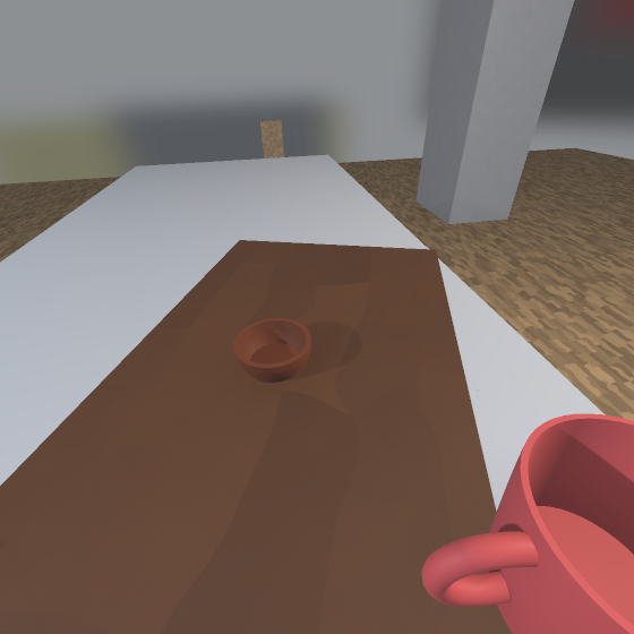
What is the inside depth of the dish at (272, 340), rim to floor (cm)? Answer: roughly 2.0 centimeters
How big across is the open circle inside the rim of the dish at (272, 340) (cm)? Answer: roughly 5.2 centimeters
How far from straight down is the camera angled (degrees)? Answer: roughly 55 degrees
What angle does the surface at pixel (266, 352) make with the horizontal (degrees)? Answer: roughly 1 degree
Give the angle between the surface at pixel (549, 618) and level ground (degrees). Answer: roughly 86 degrees
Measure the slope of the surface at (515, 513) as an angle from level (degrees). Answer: roughly 87 degrees
